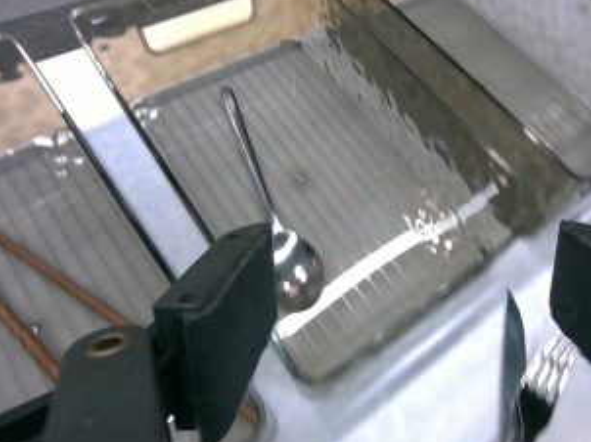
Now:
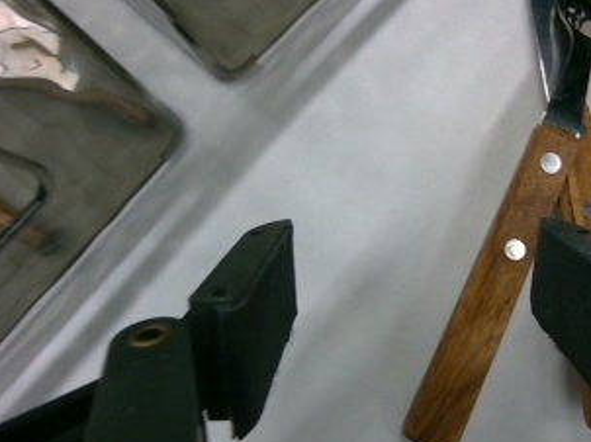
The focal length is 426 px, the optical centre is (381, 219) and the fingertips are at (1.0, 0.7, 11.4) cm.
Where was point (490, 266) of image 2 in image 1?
out of view
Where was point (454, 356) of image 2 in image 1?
out of view
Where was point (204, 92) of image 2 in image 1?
[292, 400]
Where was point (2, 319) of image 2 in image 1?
out of view
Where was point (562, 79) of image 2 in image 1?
out of view
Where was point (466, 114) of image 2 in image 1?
out of view
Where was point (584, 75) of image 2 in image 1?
out of view
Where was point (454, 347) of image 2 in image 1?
out of view
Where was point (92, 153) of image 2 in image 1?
out of view
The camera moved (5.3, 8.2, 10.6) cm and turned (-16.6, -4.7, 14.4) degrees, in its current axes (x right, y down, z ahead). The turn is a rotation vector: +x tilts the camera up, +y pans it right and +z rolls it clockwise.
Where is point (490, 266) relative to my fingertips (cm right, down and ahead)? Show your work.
Same point in image 1: out of view, so can't triangulate
Depth by eye ≈ 12.0 cm
Right of the camera = (x − centre x) × depth / focal length = (490 − 381) × 12.0 / 426 = 3.1 cm
Down from the camera = (y − centre y) × depth / focal length = (266 − 219) × 12.0 / 426 = 1.3 cm
From the fingertips = (right, down, depth) − fingertips = (3.1, 1.3, 12.0) − (1.0, 0.7, 11.4) = (2.1, 0.6, 0.6) cm
Is that point where the fingertips would close? maybe
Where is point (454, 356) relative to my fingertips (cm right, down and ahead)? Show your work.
Same point in image 1: out of view, so can't triangulate
Depth by eye ≈ 11.9 cm
Right of the camera = (x − centre x) × depth / focal length = (454 − 381) × 11.9 / 426 = 2.0 cm
Down from the camera = (y − centre y) × depth / focal length = (356 − 219) × 11.9 / 426 = 3.8 cm
From the fingertips = (right, down, depth) − fingertips = (2.0, 3.8, 11.9) − (1.0, 0.7, 11.4) = (1.0, 3.1, 0.5) cm
Is that point where the fingertips would close? no
